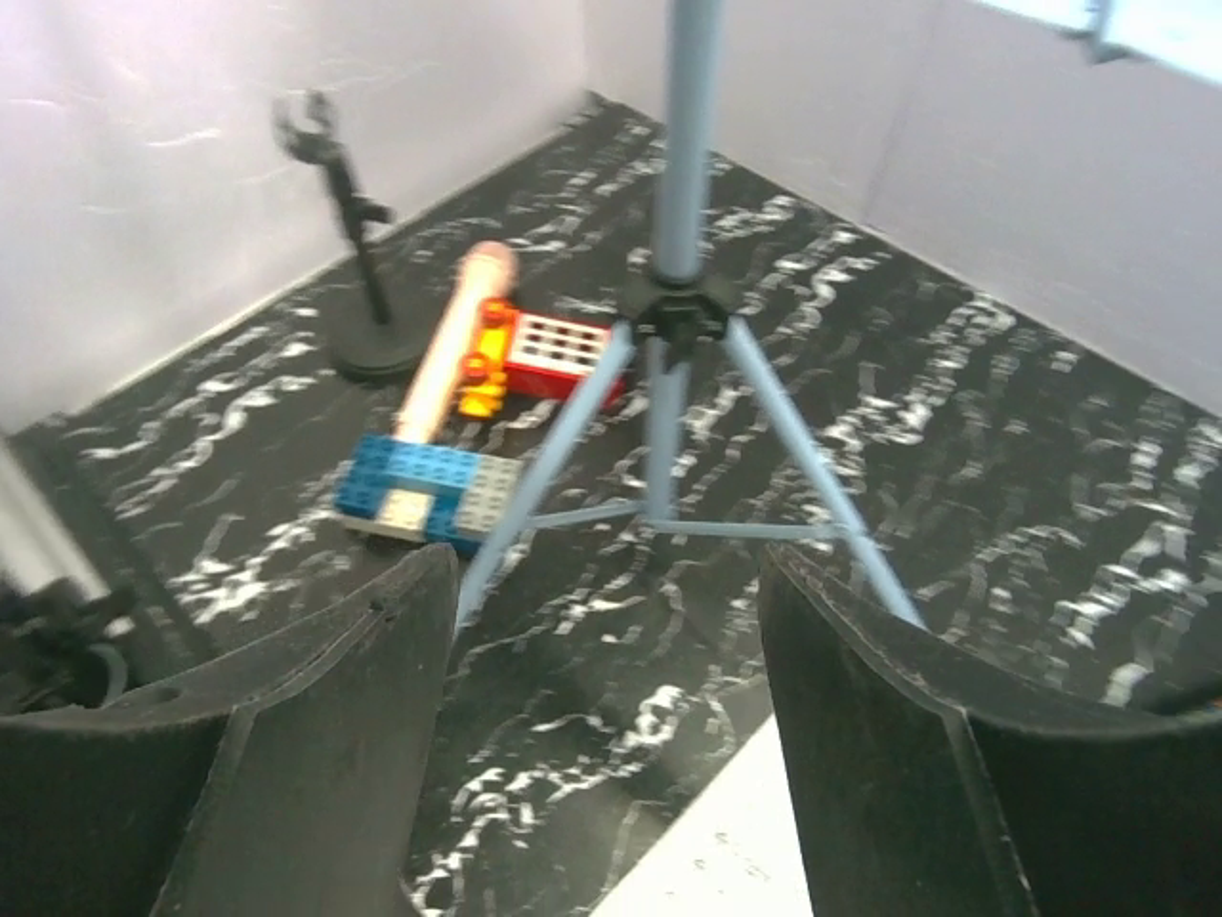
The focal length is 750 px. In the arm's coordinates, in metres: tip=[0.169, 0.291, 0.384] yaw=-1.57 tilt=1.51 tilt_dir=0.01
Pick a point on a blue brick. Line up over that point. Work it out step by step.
Blue brick: pixel (430, 469)
Going straight down, the gripper lands at: (623, 870)
Offset right in the picture ≈ -0.144 m
Offset up in the picture ≈ 0.262 m
Picture right, in the arm's axes = (cos(yaw), sin(yaw)) = (cos(-1.57), sin(-1.57)) = (0.001, -1.000)
Picture up, in the arm's axes = (-sin(yaw), cos(yaw)) = (1.000, 0.001)
Move = offset right × picture right + offset up × picture up = -0.144 × (0.001, -1.000) + 0.262 × (1.000, 0.001) = (0.262, 0.144) m
New position = tip + move = (0.169, 0.291) + (0.262, 0.144) = (0.431, 0.435) m
Length of the move = √(0.262² + 0.144²) = 0.299 m
Lined up before the move (within 0.02 m)? 0.299 ≥ 0.02, so no
